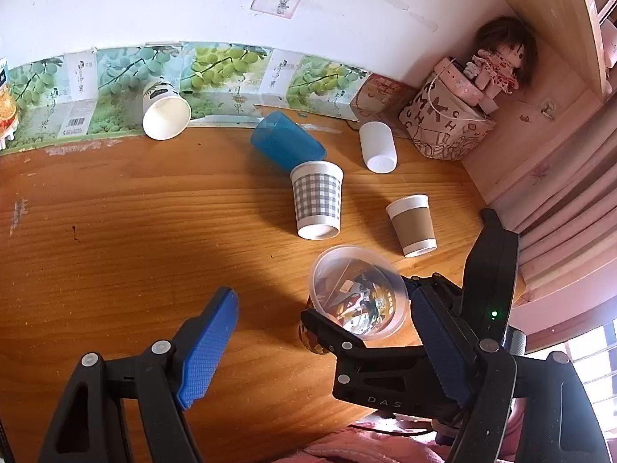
> Which side edge of the frame is the white cup located at (166,112) closest to: right or left?
left
> Taking x as the pixel column, increasing rightward, which object would argmax over x return: the white cup located at (166,112) or the small paper cup located at (315,181)?
the small paper cup
> Does hugging the right side of the frame give more or less clearance from the patterned bag located at (443,126) than hugging the left side?
less
